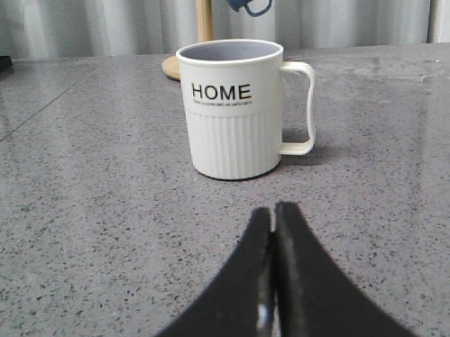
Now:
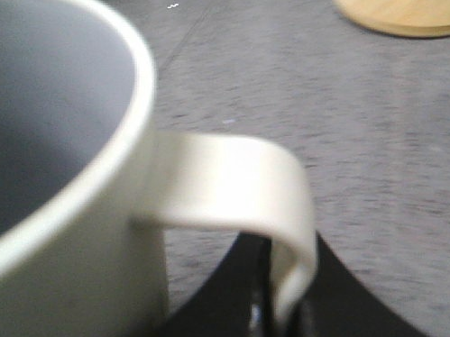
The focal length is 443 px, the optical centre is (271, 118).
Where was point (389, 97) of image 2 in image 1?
[182, 103]
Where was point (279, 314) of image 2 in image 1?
moved
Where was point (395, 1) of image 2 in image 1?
hidden
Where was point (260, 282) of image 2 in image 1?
on the gripper
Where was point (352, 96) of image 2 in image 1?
[163, 104]
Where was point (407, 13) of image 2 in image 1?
hidden
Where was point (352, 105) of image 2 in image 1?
[162, 107]
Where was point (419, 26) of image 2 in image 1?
hidden
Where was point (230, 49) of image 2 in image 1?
[95, 93]
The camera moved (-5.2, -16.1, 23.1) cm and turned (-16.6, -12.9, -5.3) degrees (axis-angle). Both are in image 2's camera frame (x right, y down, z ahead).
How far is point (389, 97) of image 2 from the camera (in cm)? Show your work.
Same point in image 1: (182, 103)
Lens distortion: small
Corrected for the turn = (182, 103) rotated by (16.6, 12.9, 5.3) degrees = (289, -33)
Shift in y = -33 - 97 = -130 px
Pixels from centre = -33 - 118 = -151 px
Depth = (focal length · move down - pixels from centre · move ahead) / shift = (443 · (-16.1) - (-151) · 23.1) / (-130) = (-7132.3 - (-3488.1)) / (-130) = -3644.2 / (-130) = 28.0 cm
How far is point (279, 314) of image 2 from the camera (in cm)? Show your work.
Same point in image 1: it moved, so can't triangulate
Depth by eye ≈ 7.9 cm
